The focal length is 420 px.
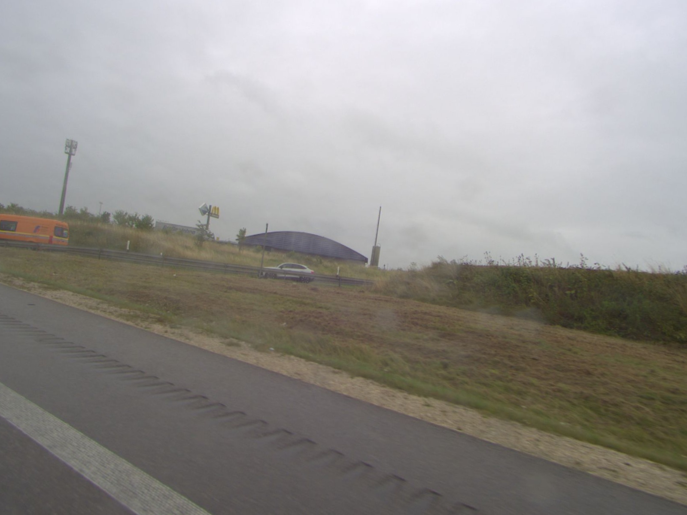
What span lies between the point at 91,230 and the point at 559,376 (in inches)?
1808

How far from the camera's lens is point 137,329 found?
23.4ft

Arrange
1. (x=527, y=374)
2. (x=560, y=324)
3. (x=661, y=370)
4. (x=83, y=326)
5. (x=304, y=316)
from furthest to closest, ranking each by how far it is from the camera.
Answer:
(x=560, y=324)
(x=304, y=316)
(x=661, y=370)
(x=527, y=374)
(x=83, y=326)

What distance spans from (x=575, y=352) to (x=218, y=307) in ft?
32.4

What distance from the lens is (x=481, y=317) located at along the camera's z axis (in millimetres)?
19006

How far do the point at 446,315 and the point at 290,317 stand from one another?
754 centimetres

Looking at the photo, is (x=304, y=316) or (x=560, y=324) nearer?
(x=304, y=316)

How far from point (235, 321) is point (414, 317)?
22.0ft

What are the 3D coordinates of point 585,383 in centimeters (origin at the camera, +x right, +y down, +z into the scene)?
(442, 223, 774)

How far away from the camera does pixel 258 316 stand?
11.7 metres

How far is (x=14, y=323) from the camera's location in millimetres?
6490

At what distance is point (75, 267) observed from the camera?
62.7 feet

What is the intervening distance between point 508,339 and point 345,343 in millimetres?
5234

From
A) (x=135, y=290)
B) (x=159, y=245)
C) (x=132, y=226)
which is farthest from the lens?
(x=132, y=226)

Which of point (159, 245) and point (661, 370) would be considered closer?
point (661, 370)

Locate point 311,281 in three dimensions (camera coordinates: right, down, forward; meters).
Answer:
(-2.54, 1.82, 33.22)

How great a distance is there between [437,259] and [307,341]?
1958 cm

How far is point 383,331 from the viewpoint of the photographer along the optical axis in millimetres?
10839

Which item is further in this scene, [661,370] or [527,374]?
[661,370]

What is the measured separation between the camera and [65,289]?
12.0 metres

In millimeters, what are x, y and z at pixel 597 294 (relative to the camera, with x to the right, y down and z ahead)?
(12442, 1733, 20906)

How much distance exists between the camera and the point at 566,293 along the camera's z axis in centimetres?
2231

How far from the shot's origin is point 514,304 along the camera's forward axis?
22.1m
